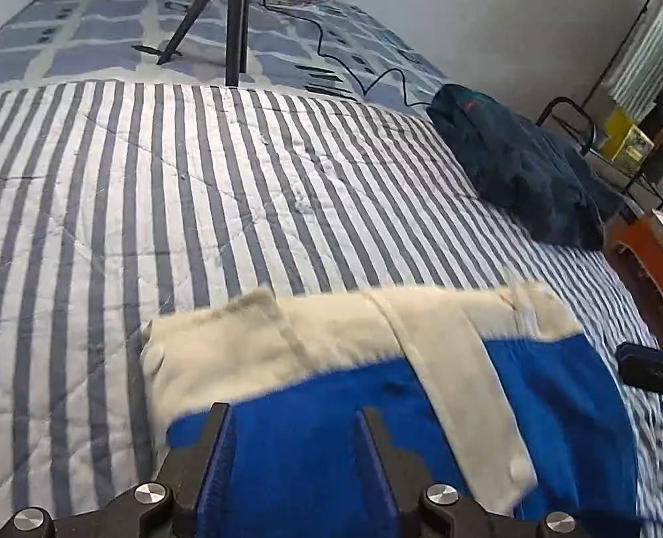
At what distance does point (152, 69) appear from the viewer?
43.9cm

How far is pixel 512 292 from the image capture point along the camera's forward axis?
292 millimetres

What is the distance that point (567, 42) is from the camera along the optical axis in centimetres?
171.0

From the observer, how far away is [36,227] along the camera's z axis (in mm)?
222

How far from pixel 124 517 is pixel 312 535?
0.092 meters

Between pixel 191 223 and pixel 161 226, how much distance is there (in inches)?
0.89

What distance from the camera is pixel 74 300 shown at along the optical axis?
20.1 cm

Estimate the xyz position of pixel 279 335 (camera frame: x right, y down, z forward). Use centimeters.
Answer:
(-2.5, 3.2, 19.4)

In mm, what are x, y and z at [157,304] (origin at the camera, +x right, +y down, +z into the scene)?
(-101, 19, 223)

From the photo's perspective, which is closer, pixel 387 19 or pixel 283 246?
pixel 283 246

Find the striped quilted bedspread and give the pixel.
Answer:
(22, 227)

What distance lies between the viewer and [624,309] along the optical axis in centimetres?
46.6

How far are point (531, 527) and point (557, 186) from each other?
0.523 metres

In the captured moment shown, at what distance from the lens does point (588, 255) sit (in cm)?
52.2

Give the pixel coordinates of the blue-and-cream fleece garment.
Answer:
(348, 425)

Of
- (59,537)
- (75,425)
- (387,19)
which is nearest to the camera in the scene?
(59,537)

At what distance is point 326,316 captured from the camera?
211mm

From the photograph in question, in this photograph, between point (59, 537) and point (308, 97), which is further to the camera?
point (308, 97)

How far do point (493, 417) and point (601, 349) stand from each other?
281 millimetres
